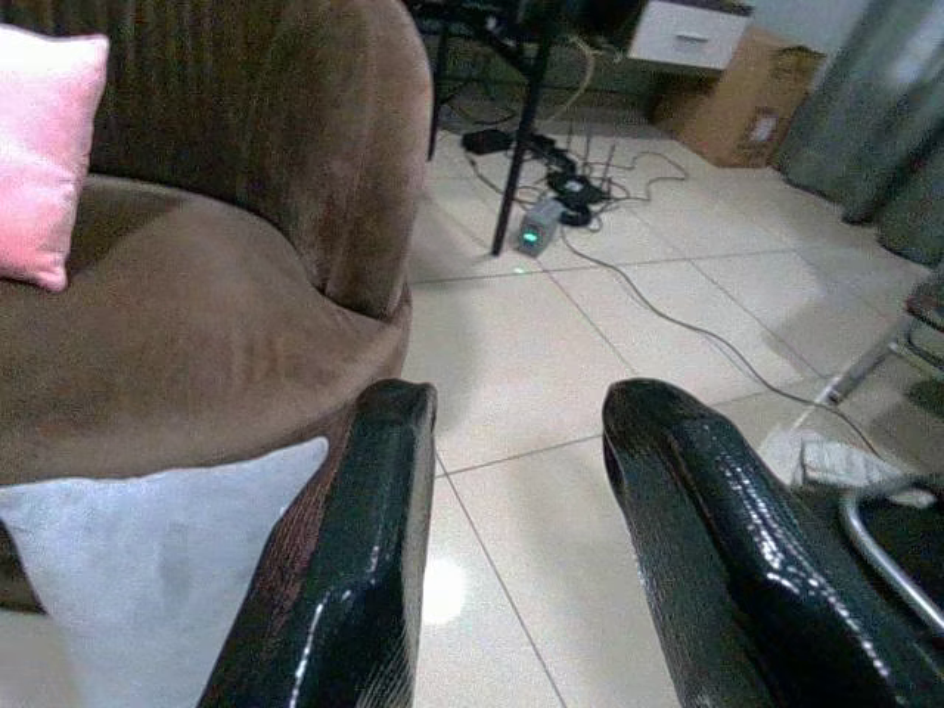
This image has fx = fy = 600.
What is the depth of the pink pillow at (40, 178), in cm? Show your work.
Actual size ≈ 26.0 cm
Edges: (31, 281), (54, 39)
Apparent size = √((54 - 31)² + (281 - 39)²) = 243 px
Depth = focal length · actual size / apparent size = 600 · 26.0 / 243 = 64.2 cm
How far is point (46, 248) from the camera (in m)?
0.62
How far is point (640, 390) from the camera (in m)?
0.09
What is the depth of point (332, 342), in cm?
72.7
